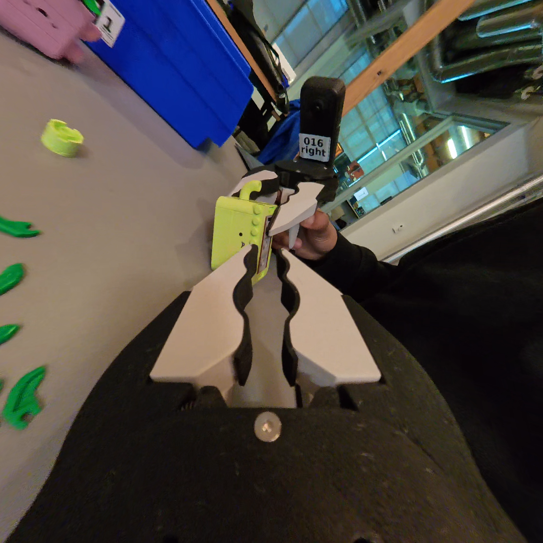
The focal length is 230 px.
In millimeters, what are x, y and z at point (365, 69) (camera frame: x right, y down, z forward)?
(884, -1897, 2135)

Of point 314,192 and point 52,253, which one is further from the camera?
point 314,192

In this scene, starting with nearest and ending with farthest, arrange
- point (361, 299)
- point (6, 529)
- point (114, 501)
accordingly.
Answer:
point (114, 501)
point (6, 529)
point (361, 299)

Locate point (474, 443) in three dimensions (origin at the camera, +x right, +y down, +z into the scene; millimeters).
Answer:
(133, 112, 149)

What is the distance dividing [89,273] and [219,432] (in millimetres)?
115

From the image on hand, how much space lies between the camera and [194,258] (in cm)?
19.0

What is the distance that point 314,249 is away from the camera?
31.6cm

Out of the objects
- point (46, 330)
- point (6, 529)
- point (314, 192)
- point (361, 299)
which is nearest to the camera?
point (6, 529)

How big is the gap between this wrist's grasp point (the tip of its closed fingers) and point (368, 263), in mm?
237

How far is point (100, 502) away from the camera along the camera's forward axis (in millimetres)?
40

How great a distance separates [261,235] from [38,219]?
0.408 ft

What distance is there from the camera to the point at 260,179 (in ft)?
0.78

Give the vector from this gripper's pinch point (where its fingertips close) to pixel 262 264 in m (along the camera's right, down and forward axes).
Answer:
(-0.008, 0.009, 0.040)

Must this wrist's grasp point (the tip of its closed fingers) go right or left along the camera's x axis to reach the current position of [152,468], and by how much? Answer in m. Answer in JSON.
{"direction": "left", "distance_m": 0.023}

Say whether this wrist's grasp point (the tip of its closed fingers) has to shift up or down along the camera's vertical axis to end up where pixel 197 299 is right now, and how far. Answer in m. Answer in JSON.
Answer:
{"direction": "down", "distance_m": 0.026}

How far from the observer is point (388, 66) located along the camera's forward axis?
81.98 inches

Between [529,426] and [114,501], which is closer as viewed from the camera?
[114,501]

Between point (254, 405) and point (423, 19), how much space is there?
3088 mm

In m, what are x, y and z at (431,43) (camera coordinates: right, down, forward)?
(1.925, -2.729, 2.733)

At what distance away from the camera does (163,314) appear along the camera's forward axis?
0.278 feet

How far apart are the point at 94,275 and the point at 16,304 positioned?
32 mm

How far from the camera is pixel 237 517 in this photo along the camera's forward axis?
0.04 m

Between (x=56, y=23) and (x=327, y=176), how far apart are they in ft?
0.79

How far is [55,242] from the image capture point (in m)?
0.11

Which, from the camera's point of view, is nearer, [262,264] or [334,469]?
[334,469]

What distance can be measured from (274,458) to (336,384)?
0.084 feet

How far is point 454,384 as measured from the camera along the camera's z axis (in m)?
0.18
